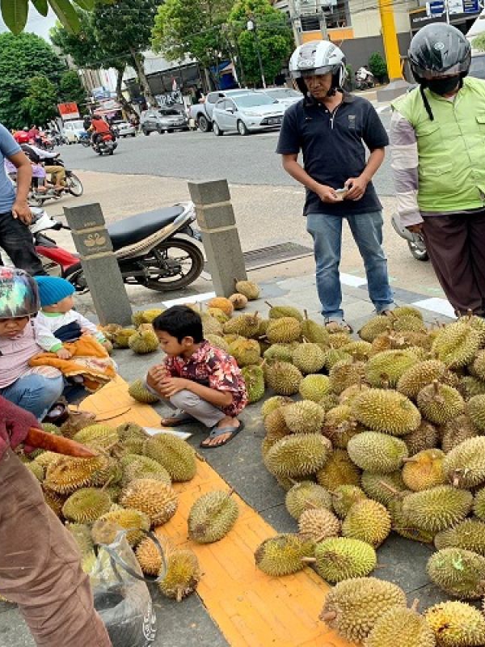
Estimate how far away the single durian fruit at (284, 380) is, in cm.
381.4
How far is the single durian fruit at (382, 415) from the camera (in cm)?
270.5
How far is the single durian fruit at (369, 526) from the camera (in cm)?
248.2
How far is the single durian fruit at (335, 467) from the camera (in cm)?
275.6
